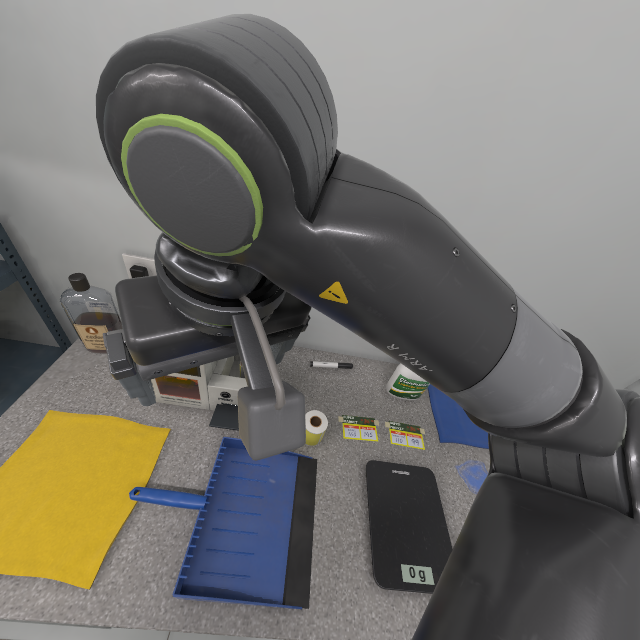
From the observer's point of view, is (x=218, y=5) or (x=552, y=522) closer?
(x=552, y=522)

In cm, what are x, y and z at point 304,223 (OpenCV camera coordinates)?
(-0.5, -3.1, 8.8)

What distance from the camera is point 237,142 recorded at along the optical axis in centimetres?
7.0

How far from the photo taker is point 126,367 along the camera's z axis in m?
0.17

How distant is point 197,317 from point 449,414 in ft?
2.79

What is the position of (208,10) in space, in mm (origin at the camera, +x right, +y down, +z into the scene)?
(-168, -468, 417)

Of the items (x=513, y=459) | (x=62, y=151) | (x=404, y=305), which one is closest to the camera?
(x=404, y=305)

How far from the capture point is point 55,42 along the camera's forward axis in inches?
17.69

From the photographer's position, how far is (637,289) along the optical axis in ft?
2.28

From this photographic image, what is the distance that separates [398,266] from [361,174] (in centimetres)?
4.2

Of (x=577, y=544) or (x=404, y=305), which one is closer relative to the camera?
(x=404, y=305)

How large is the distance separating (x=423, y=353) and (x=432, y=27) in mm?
557

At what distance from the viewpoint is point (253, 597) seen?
458 mm

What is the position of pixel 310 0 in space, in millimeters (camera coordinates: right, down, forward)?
(-14, -469, 406)

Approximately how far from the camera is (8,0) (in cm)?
42.1

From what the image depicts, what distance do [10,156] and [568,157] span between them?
1101 mm

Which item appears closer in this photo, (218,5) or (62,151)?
(218,5)

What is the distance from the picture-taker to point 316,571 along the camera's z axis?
19.71 inches

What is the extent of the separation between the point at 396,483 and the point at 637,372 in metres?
0.92

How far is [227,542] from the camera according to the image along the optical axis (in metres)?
0.50

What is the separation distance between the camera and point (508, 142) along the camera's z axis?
507 millimetres

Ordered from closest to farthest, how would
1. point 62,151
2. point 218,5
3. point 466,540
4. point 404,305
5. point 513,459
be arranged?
point 404,305 < point 466,540 < point 513,459 < point 218,5 < point 62,151

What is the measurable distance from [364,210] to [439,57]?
540 millimetres
